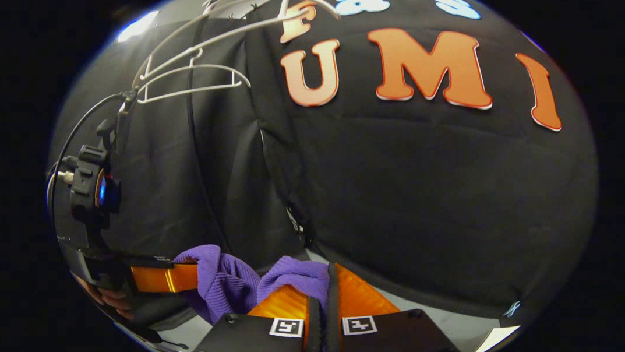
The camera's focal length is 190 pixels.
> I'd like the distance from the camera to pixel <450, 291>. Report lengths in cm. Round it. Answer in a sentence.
The z-distance from the camera to pixel <450, 291> is 48 cm.
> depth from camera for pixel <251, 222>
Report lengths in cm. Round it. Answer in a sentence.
Pixel <251, 222> lies at roughly 96 cm from the camera.
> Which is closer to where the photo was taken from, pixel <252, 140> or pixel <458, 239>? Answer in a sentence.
Comparing pixel <252, 140> and pixel <458, 239>, the smaller distance from the camera belongs to pixel <458, 239>.
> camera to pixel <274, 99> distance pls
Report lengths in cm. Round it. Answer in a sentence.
The z-distance from the camera to pixel <274, 99> is 89 cm.
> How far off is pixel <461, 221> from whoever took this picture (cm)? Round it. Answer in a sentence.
Along the camera's viewing axis, pixel <461, 221> is 45 cm out.
